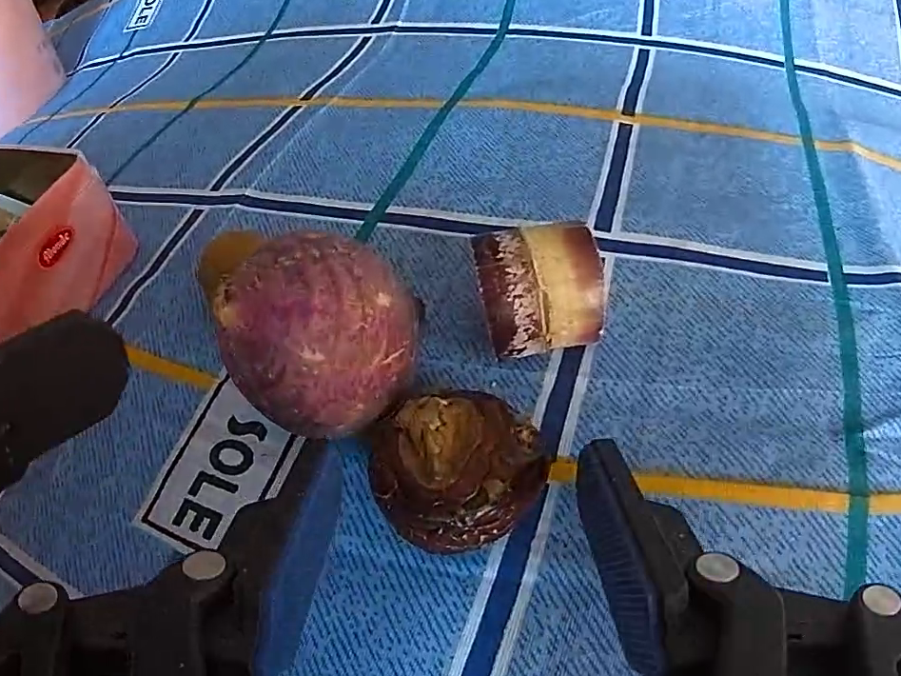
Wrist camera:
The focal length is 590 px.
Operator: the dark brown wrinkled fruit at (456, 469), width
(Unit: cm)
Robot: That'd be about 3.5 centimeters.
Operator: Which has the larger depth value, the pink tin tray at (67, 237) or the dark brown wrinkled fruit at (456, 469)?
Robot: The pink tin tray is the farther one.
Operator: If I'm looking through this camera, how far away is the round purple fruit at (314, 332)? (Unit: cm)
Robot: About 11.6 centimeters.
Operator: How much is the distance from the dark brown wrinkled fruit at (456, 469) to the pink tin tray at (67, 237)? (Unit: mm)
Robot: approx 160 millimeters
